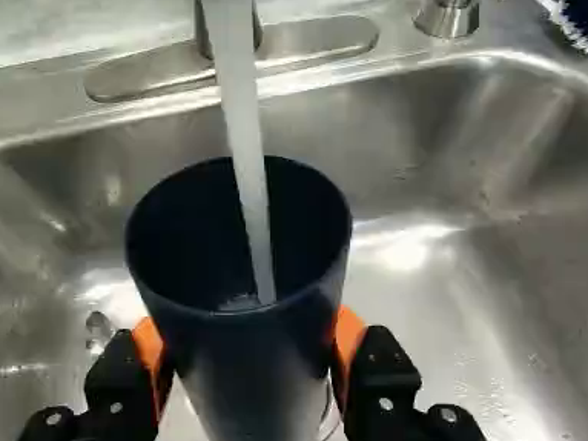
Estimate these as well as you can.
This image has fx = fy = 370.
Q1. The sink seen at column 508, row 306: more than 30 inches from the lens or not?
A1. nope

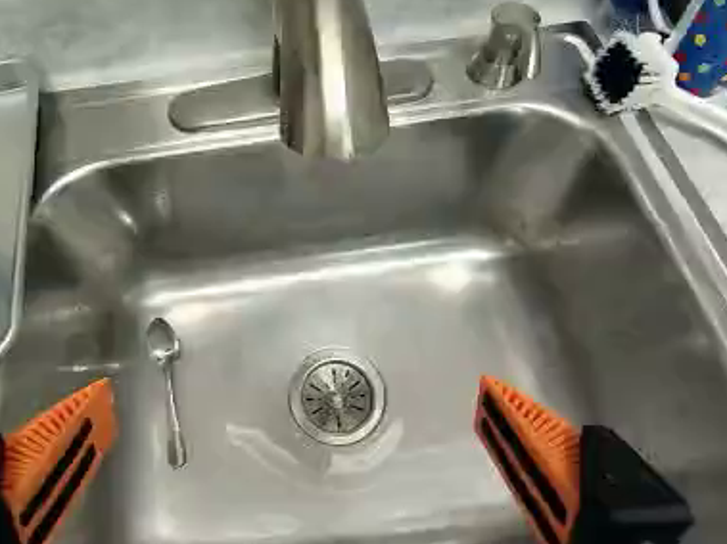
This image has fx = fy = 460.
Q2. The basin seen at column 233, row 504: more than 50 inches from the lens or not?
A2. nope

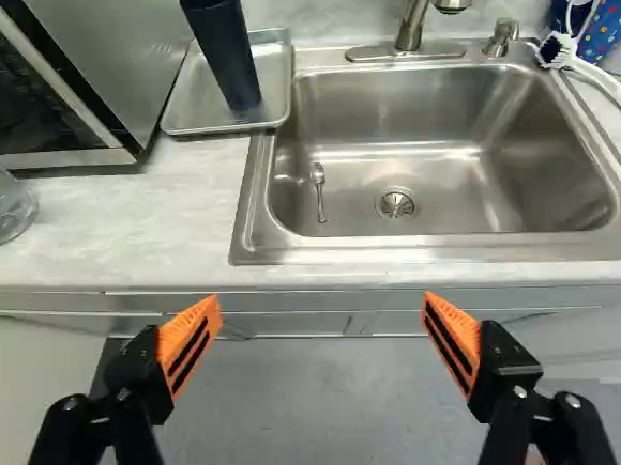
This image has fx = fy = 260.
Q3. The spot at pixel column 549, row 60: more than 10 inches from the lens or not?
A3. yep

